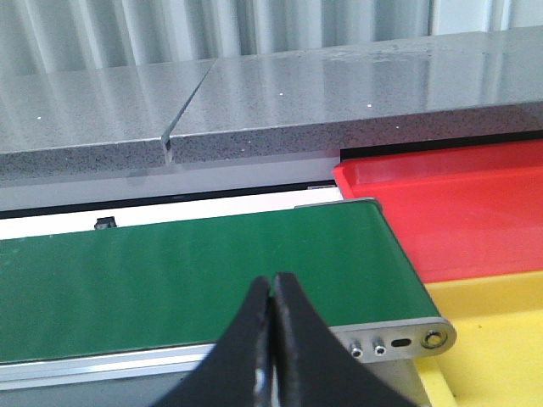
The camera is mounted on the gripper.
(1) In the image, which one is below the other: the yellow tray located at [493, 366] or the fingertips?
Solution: the yellow tray located at [493, 366]
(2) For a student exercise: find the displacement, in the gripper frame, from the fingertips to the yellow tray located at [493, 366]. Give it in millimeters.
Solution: right by 153, down by 146, forward by 137
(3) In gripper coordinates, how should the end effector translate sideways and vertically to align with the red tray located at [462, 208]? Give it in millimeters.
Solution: right by 218, down by 115
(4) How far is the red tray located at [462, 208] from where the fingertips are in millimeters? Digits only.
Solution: 430
